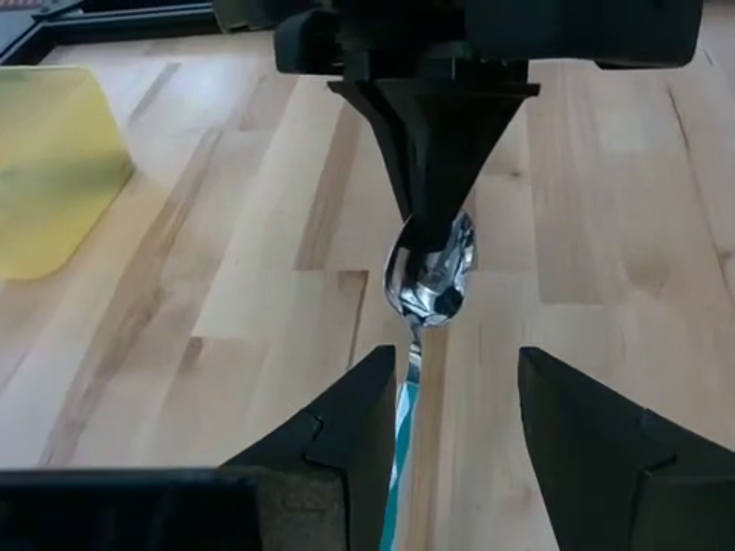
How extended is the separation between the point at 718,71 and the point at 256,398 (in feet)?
1.187

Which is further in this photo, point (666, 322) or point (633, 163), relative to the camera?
point (633, 163)

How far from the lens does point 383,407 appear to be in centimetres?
8.1

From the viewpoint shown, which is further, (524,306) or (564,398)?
(524,306)

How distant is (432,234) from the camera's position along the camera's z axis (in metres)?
0.210

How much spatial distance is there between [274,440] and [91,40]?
563 millimetres

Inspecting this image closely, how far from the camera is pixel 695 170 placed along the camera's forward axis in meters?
0.266

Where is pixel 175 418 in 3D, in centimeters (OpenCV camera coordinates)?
(-8.7, 6.5, 23.4)

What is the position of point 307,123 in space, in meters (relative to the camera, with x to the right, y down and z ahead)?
(-0.042, -0.109, 0.361)

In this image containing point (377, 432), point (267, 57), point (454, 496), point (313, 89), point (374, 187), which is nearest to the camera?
point (377, 432)

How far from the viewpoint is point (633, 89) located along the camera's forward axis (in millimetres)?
321

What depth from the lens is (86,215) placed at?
324 mm

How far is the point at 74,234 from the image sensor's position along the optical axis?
1.040ft

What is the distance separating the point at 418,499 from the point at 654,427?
144 millimetres

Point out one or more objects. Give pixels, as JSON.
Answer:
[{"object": "handle", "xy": [406, 436]}]

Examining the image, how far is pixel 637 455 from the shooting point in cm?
5.8

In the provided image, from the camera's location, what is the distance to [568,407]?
7.5 cm

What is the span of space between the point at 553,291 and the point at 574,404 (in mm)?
173
